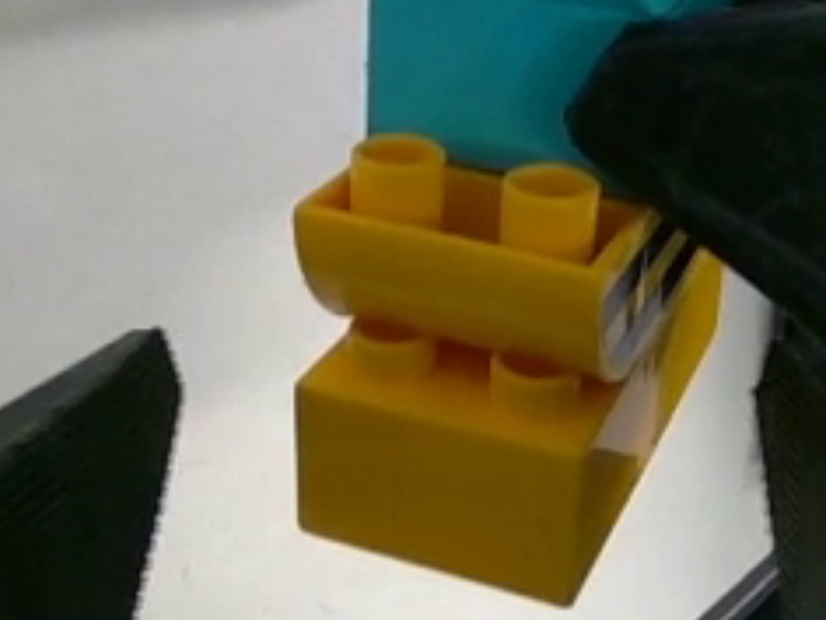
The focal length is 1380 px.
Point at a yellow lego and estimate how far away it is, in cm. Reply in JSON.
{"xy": [460, 460], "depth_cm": 13.4}
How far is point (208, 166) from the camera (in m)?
0.24
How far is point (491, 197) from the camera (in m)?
0.13
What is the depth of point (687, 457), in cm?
41.8
